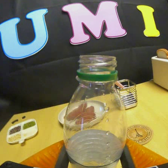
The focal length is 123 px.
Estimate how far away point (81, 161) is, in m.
0.095
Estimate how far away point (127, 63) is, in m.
0.724
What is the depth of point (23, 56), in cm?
55.0
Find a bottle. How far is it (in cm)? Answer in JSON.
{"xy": [94, 126], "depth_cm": 8.9}
